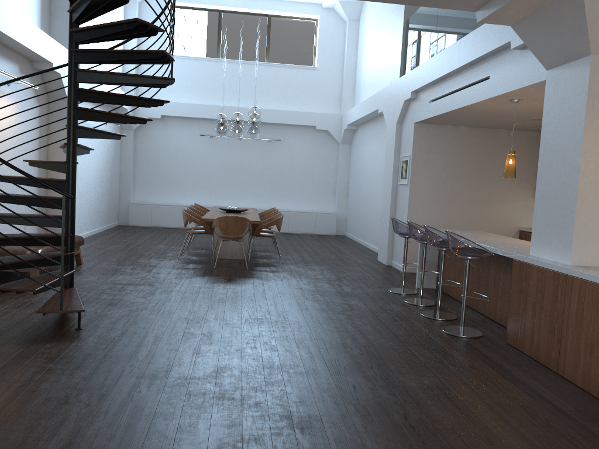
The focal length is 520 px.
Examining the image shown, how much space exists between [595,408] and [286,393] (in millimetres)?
2091

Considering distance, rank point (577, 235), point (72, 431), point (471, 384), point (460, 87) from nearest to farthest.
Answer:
point (72, 431)
point (471, 384)
point (577, 235)
point (460, 87)

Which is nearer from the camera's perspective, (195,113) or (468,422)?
(468,422)

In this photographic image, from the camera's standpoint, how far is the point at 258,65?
14.3m

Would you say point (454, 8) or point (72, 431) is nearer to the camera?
point (72, 431)

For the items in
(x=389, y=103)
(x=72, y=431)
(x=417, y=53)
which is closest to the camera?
(x=72, y=431)

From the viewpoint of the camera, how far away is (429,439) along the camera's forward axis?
2.94 metres

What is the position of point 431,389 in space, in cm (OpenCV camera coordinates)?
(94, 117, 368)

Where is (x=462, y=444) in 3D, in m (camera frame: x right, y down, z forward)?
(0.91, 1.23, 2.90)

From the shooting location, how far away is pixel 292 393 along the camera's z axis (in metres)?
3.46

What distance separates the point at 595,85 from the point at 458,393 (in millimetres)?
2649

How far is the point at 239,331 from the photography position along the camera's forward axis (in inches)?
190

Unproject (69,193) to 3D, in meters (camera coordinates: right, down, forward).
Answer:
(-2.35, -0.32, 5.29)

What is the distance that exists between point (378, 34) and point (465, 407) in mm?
10275

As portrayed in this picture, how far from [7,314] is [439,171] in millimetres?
6585

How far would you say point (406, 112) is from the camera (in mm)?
9021

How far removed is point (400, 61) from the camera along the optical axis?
9172mm

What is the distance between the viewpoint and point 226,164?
14389mm

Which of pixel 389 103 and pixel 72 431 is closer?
pixel 72 431

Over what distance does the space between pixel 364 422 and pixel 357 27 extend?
12926 mm

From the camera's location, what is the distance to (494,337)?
5.11 m

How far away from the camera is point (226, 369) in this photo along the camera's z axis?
151 inches

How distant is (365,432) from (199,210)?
8.34 metres
